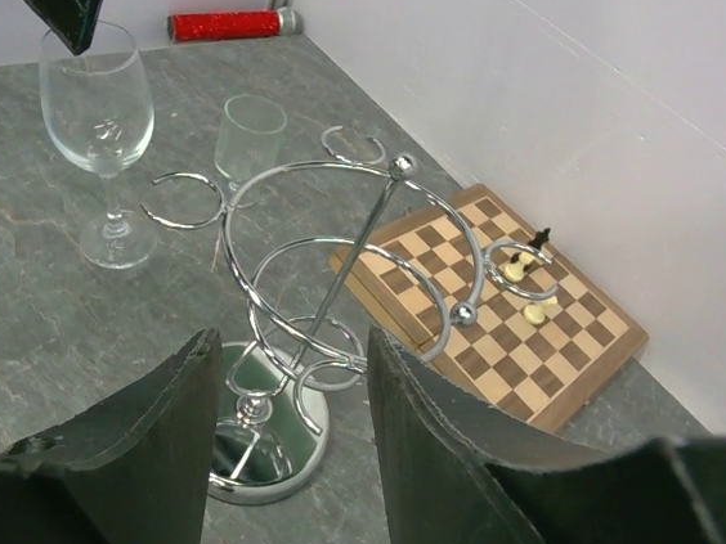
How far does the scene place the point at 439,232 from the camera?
27.51 inches

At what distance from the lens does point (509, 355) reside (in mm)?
607

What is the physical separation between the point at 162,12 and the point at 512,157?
22.49 inches

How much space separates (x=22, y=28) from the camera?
70.5 centimetres

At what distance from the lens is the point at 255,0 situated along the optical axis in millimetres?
940

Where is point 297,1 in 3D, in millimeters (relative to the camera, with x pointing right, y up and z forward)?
(-113, 466, 950)

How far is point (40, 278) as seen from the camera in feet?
1.617

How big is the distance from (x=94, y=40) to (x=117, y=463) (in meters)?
0.387

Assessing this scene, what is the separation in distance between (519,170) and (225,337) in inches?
18.08

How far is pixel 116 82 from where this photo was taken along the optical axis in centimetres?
36.0

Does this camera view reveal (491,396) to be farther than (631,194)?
No

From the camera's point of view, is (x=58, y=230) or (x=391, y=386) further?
(x=58, y=230)

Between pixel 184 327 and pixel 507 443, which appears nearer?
pixel 507 443

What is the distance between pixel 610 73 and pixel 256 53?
1.672 ft

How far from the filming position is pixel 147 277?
0.536 m

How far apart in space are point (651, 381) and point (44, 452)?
74.8 centimetres

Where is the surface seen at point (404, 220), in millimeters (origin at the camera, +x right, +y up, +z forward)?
(49, 63, 691)

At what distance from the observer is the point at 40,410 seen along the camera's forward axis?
42.0cm

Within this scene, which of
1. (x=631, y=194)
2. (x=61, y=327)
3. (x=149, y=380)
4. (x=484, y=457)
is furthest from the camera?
(x=631, y=194)

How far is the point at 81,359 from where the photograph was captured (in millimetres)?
459

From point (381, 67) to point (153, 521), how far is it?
0.870 meters

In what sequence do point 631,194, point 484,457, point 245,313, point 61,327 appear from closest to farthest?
point 484,457 < point 61,327 < point 245,313 < point 631,194

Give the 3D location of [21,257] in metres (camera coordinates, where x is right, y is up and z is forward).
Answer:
(-0.328, 0.014, 0.498)
